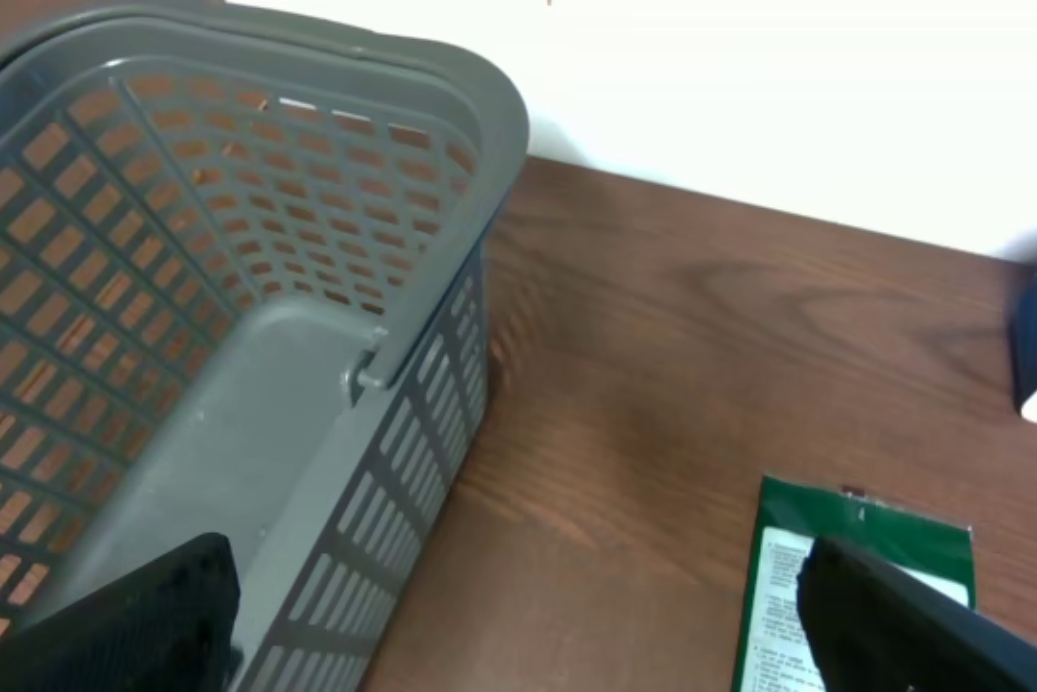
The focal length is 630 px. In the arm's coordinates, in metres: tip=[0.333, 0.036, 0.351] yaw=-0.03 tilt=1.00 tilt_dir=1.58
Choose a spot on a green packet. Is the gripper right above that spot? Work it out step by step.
Green packet: pixel (922, 544)
Where the gripper would land: (544, 686)
Error right in the image: about 0.263 m
Error up in the image: about 0.086 m
Image right, in the arm's axes = (cos(yaw), sin(yaw)) = (cos(-0.03), sin(-0.03)) = (1.000, -0.030)
Image up, in the arm's axes = (-sin(yaw), cos(yaw)) = (0.030, 1.000)
Move = error right * image right + error up * image up = 0.263 * (1.000, -0.030) + 0.086 * (0.030, 1.000) = (0.266, 0.078) m
Target = tip + move = (0.333, 0.036) + (0.266, 0.078) = (0.599, 0.114) m
Length of the move = sqrt(0.266^2 + 0.078^2) = 0.277 m
Lined up (within 0.02 m)? 0.277 >= 0.02, so no
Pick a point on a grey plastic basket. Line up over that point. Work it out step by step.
Grey plastic basket: pixel (206, 181)
Where the gripper would land: (544, 686)
Error right in the image: about -0.228 m
Error up in the image: about 0.299 m
Image right, in the arm's axes = (cos(yaw), sin(yaw)) = (cos(-0.03), sin(-0.03)) = (1.000, -0.030)
Image up, in the arm's axes = (-sin(yaw), cos(yaw)) = (0.030, 1.000)
Move = error right * image right + error up * image up = -0.228 * (1.000, -0.030) + 0.299 * (0.030, 1.000) = (-0.219, 0.306) m
Target = tip + move = (0.333, 0.036) + (-0.219, 0.306) = (0.114, 0.342) m
Length of the move = sqrt((-0.219)^2 + 0.306^2) = 0.376 m
Lined up before moving (within 0.02 m)? 0.376 >= 0.02, so no
